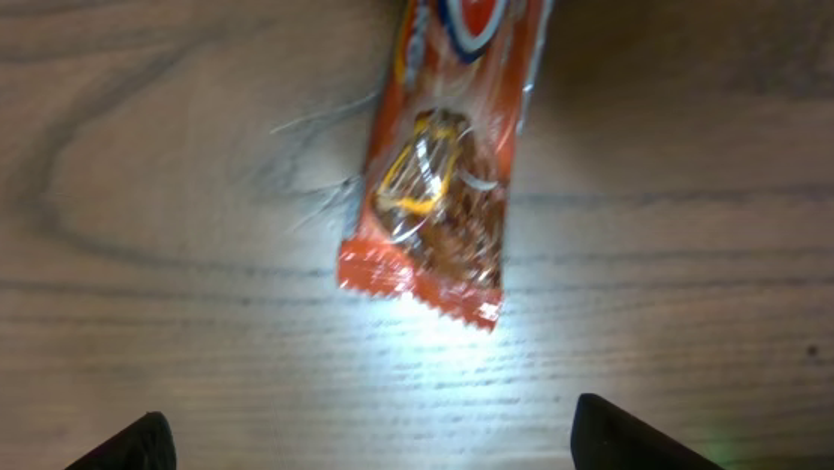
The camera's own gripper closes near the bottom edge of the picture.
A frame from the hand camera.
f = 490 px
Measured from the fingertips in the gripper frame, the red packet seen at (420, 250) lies 1 inch to the right, 1 inch up and 2 inches forward.
